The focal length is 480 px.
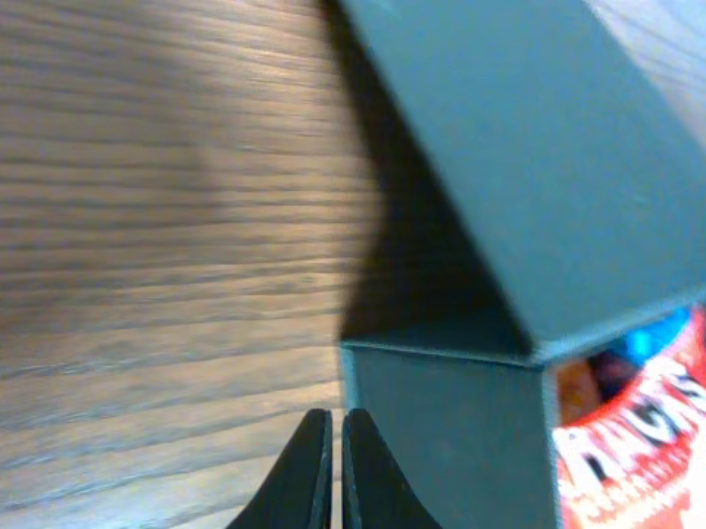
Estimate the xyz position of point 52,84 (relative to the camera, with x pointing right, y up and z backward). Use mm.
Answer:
(-81, 49, -125)

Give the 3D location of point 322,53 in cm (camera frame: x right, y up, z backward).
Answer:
(-1.1, 7.8, -17.7)

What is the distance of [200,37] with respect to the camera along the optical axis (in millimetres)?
150

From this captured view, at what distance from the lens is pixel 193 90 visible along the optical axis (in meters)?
0.147

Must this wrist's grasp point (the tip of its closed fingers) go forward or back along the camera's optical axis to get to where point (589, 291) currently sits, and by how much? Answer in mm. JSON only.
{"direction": "forward", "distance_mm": 22}

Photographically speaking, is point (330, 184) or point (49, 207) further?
point (330, 184)

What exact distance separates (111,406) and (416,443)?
8.8 cm

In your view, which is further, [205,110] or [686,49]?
[686,49]

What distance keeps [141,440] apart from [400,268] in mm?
111

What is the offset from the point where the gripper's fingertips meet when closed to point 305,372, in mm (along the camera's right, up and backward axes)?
(-12, -4, -70)

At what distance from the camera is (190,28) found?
14.8 centimetres

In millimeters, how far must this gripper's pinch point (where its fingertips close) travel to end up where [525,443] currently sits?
47

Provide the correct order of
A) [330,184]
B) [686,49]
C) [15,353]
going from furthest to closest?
1. [686,49]
2. [330,184]
3. [15,353]

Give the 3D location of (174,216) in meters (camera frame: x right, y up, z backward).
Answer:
(-0.054, 0.014, -0.142)

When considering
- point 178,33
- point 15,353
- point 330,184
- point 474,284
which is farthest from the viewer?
point 474,284

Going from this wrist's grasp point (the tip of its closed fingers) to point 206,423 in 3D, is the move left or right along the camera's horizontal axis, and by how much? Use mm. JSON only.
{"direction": "left", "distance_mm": 40}

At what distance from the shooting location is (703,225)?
146mm

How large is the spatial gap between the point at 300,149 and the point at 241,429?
9.7 centimetres

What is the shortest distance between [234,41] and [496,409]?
0.451 ft

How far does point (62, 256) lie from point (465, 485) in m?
0.124

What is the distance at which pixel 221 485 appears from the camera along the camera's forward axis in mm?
146

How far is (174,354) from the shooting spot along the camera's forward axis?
14.0cm

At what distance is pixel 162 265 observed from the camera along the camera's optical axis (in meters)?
0.139

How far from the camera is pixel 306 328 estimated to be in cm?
16.7

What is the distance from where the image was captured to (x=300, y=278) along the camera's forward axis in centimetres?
16.6

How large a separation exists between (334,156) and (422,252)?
0.055 metres
